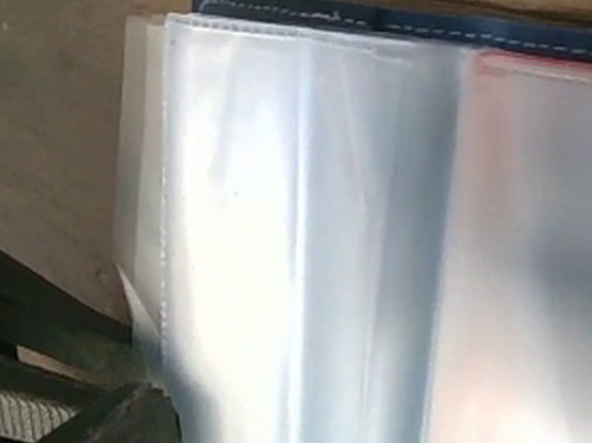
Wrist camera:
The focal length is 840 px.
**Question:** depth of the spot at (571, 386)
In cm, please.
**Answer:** 11.2 cm

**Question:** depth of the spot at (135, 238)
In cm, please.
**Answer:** 22.6 cm

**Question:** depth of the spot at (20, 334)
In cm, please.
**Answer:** 19.9 cm

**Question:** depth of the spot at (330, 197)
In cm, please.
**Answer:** 13.7 cm

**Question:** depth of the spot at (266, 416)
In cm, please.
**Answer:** 15.8 cm

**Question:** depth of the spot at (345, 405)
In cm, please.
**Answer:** 14.4 cm

